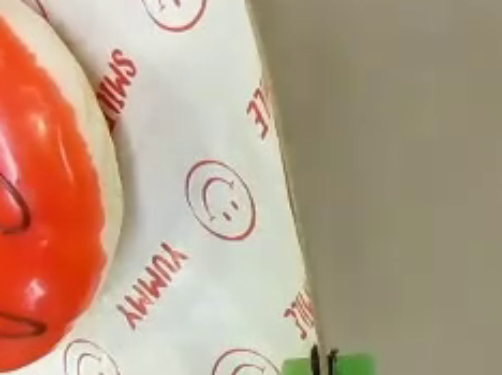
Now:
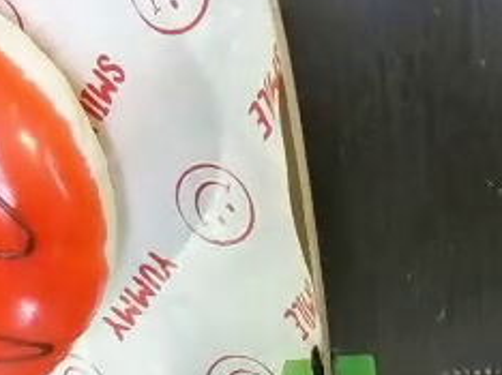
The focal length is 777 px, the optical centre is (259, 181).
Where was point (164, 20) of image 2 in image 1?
moved
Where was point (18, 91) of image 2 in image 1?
moved
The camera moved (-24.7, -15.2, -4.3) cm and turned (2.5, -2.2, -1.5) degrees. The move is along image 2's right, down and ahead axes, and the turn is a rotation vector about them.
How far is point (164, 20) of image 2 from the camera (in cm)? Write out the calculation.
In image 1: it moved, so can't triangulate
Estimated depth: about 14.5 cm
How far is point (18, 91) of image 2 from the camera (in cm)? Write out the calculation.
In image 1: it moved, so can't triangulate
Estimated depth: about 13.1 cm
